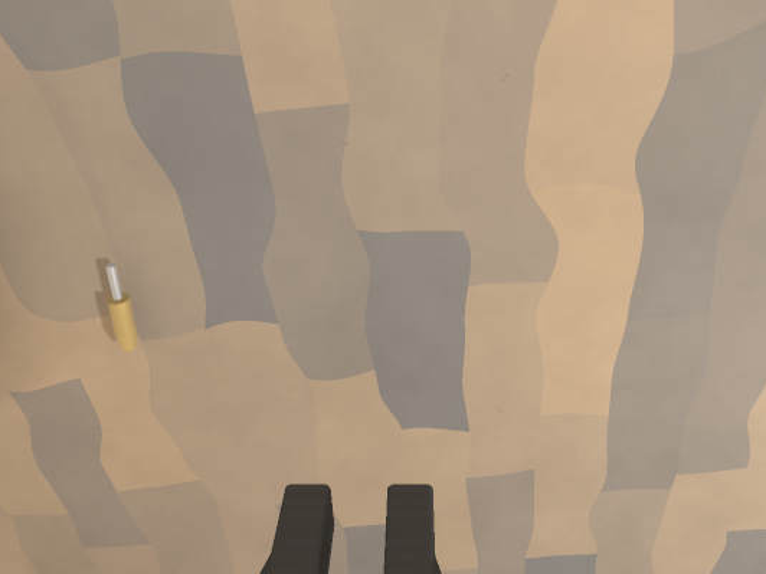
To get pixel (104, 135) straight ahead of the gripper, up or down in its camera view?
A. down
B. up
-> B
Which side would I find the plug at (121, 312) on relative to my fingers, left or right?
A. right
B. left
-> B
How big is the sideways gap from the hand to pixel (104, 135), and which way?
A. left by 11.1 centimeters
B. right by 11.1 centimeters
-> A
How far must the jaws travel forward to reach the level of the plug at (121, 312)?
A. 22.1 centimeters
B. 34.8 centimeters
C. 14.0 centimeters
D. 54.9 centimeters
-> C
Find the left/right offset of pixel (261, 380) relative to the tips of the gripper.
A. left by 6.7 centimeters
B. right by 6.7 centimeters
-> A
how far do I still have to push forward to be even with pixel (261, 380)
A. 8.0 centimeters
B. 15.1 centimeters
-> B
